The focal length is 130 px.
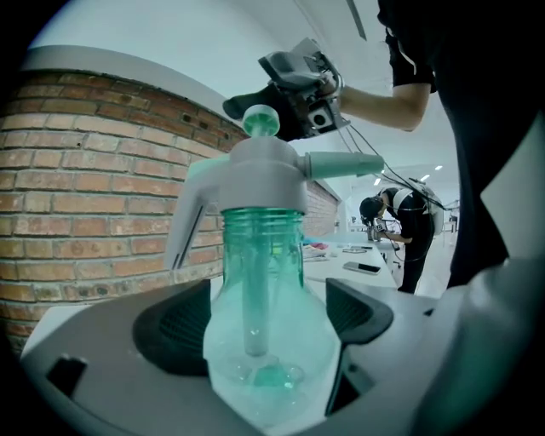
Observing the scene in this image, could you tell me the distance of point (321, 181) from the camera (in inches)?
55.76

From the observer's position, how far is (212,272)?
45.0 centimetres

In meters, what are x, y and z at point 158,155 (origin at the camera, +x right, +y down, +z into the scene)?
(-0.360, -0.203, 0.304)

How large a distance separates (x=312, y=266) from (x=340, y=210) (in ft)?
8.414

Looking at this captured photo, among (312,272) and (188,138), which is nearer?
(188,138)

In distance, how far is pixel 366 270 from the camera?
427 millimetres

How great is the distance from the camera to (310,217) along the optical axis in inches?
54.04

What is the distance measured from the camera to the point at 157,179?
31.0 centimetres

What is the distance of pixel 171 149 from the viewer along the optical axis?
33.6 centimetres

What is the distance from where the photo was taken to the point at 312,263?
0.606 m

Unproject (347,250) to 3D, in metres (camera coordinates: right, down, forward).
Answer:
(0.489, 0.208, 0.755)

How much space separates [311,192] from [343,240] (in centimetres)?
61.6

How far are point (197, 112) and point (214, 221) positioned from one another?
1.517 feet

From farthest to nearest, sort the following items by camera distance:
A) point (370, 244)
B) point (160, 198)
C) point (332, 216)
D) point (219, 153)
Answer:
point (332, 216)
point (370, 244)
point (219, 153)
point (160, 198)

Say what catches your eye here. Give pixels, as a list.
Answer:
- clear teal spray bottle [268,327]

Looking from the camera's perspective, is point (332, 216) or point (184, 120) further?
point (332, 216)

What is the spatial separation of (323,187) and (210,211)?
1724 millimetres

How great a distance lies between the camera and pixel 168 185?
338 mm
